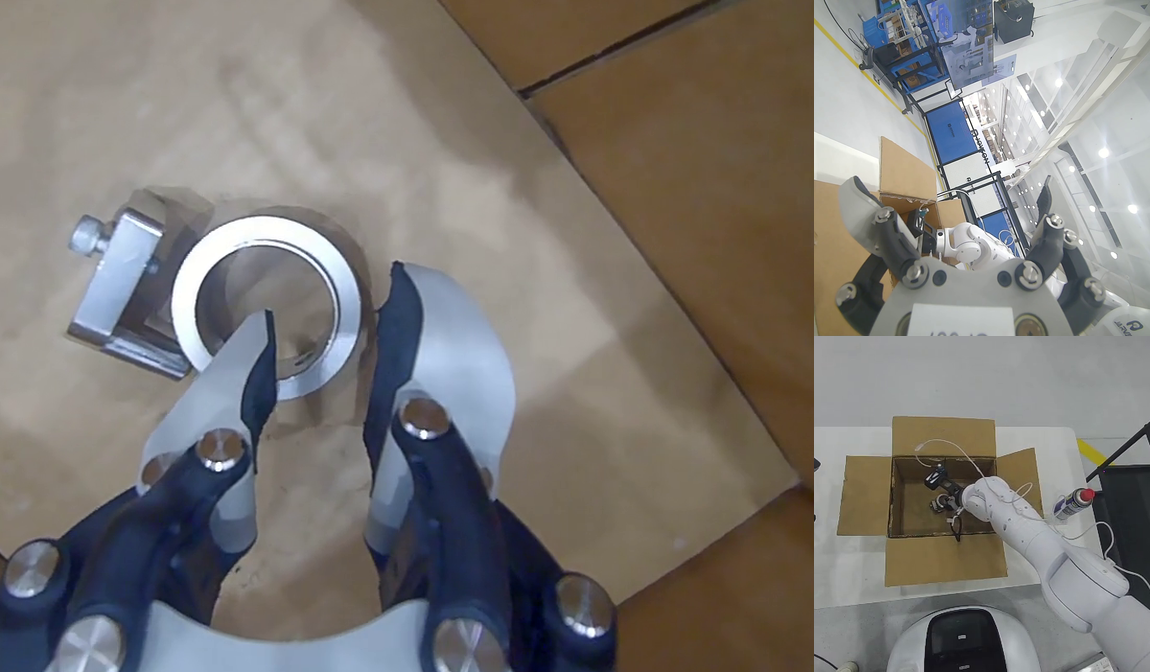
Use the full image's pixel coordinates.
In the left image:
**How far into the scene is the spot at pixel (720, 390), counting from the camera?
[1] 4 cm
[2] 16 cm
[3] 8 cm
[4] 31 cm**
[2] 16 cm

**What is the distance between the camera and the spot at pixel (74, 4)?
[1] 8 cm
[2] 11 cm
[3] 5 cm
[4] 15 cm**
[2] 11 cm

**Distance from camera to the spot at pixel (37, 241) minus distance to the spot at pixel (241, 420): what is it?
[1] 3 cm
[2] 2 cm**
[1] 3 cm

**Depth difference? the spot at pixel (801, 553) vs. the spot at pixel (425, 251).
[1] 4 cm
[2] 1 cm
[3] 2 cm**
[3] 2 cm

